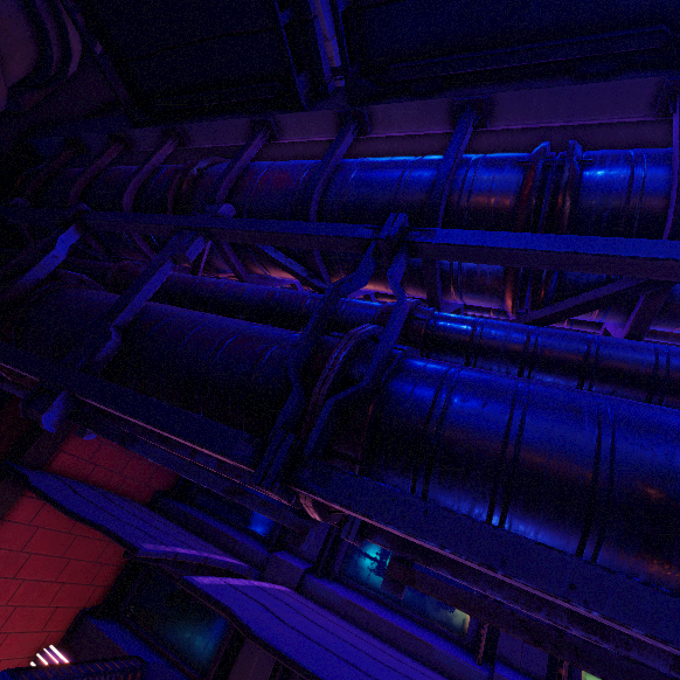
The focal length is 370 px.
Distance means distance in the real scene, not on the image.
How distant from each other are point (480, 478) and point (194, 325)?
3.03m

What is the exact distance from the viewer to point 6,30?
20.9 ft

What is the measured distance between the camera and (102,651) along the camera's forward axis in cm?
888

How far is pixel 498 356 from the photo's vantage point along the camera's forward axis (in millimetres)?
3522

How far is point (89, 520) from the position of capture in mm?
5997

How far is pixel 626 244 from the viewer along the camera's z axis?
8.40 feet

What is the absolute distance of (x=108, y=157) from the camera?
7.05 meters

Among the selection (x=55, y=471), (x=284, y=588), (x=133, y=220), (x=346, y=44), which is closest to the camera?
(x=346, y=44)

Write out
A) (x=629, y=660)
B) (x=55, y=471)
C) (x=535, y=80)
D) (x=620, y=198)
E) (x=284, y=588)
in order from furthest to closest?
(x=55, y=471)
(x=284, y=588)
(x=535, y=80)
(x=620, y=198)
(x=629, y=660)

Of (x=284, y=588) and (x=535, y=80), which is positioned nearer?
(x=535, y=80)

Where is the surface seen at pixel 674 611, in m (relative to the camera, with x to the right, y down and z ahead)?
(1.36, 1.10, 1.48)

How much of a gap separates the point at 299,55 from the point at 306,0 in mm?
570

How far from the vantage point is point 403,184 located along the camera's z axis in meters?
4.14

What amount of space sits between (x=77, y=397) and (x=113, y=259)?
16.2ft

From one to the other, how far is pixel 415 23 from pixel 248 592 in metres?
7.93

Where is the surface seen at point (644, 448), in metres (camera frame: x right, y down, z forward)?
(1.73, 0.61, 2.07)

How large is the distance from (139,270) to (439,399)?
18.3ft

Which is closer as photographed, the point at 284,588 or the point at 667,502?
the point at 667,502

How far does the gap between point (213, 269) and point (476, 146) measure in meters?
4.34

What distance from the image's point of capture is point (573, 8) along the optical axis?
11.8 feet

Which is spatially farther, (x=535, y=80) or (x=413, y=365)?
(x=535, y=80)

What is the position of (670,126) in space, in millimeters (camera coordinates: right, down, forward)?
(3360, -2169, 3706)

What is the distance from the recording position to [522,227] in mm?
3465
